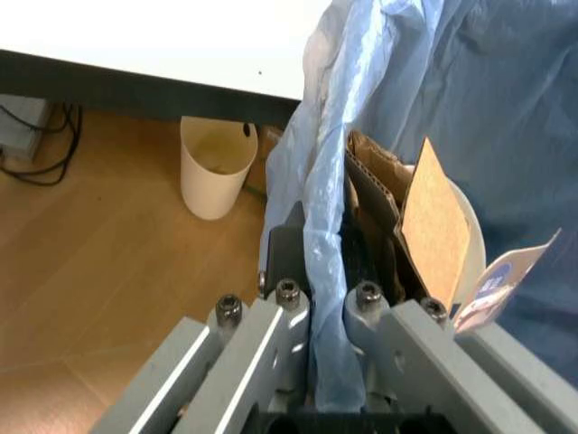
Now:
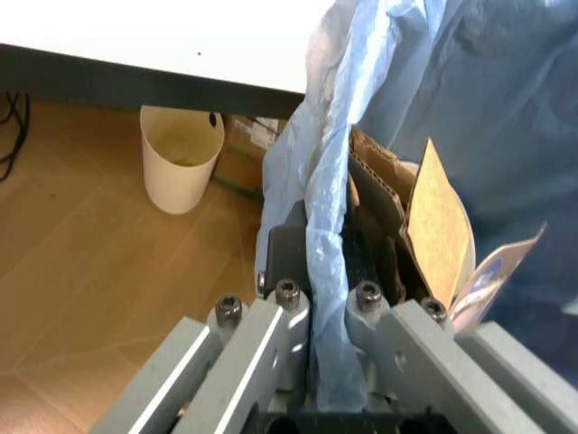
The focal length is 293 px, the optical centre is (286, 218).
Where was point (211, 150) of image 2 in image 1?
[245, 159]
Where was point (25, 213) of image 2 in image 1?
[76, 214]
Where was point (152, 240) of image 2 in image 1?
[186, 244]
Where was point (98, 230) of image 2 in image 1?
[138, 231]
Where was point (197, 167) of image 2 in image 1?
[231, 175]
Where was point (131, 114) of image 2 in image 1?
[172, 124]
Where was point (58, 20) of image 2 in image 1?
[146, 46]
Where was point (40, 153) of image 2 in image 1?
[89, 158]
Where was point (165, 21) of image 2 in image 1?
[230, 44]
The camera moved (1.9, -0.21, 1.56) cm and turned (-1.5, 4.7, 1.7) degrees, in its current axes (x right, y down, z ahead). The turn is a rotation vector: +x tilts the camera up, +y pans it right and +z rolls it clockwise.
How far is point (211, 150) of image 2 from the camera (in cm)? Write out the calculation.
Match in image 1: (245, 159)
Lens distortion: small, but non-square pixels can throw off triangulation
Estimated depth: about 92.4 cm
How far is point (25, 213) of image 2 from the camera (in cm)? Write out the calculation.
Match in image 1: (76, 214)
Lens distortion: small
Corrected for the turn = (76, 214) rotated by (1.5, -4.7, -1.7) degrees = (37, 213)
Parallax in x = 37 - 25 = 12 px
Pixels from centre = 37 - 286 = -249 px
Depth = (focal length * move right - pixels from centre * move ahead) / parallax = (293 * 1.9 - (-249) * 1.56) / 12 = (556.7 - (-388.44)) / 12 = 945.14 / 12 = 78.8 cm
